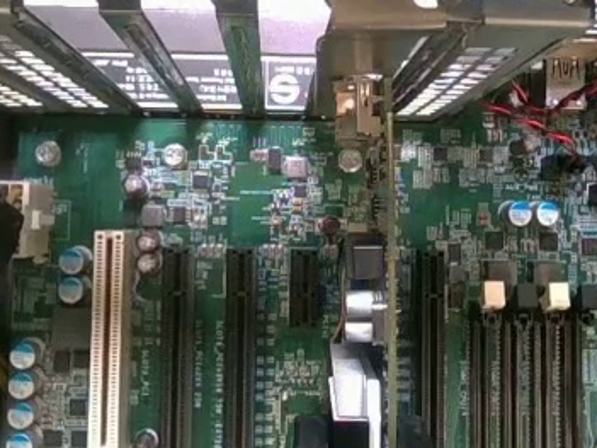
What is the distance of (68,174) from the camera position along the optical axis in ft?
0.730

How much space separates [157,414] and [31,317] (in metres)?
0.052

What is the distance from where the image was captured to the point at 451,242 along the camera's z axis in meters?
0.227

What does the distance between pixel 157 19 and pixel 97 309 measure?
115 mm

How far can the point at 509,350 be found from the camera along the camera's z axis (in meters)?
0.224

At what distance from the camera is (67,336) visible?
8.58 inches

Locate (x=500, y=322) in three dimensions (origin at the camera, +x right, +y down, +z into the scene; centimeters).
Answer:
(6.7, 3.2, 22.3)

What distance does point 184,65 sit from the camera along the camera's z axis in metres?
0.158

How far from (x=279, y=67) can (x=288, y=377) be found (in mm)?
109

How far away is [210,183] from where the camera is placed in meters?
0.225

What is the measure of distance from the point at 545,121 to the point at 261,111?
0.317ft

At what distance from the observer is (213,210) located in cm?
22.4

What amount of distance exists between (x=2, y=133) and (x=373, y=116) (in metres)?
0.125

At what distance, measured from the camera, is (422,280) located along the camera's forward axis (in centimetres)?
22.1

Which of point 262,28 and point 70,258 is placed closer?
point 262,28

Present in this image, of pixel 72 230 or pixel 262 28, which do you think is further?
pixel 72 230

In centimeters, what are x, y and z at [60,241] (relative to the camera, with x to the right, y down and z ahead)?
(-7.8, 0.5, 22.2)

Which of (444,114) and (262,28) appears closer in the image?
(262,28)

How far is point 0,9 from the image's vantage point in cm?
11.3

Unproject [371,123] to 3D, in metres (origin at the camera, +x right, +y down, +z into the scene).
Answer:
(0.020, -0.027, 0.181)
